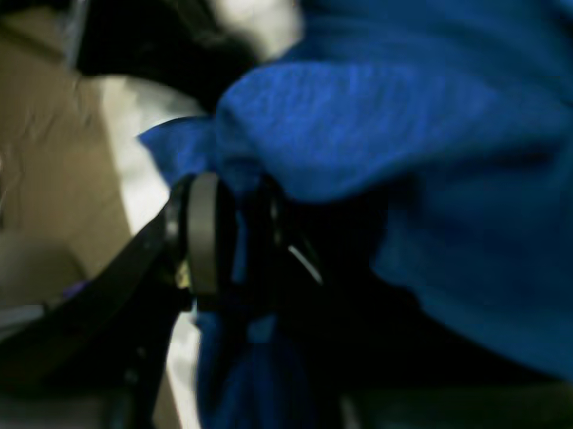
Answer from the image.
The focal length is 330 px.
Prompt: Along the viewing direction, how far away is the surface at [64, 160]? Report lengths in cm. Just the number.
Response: 125.6

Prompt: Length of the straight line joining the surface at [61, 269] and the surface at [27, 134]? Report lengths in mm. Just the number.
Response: 728

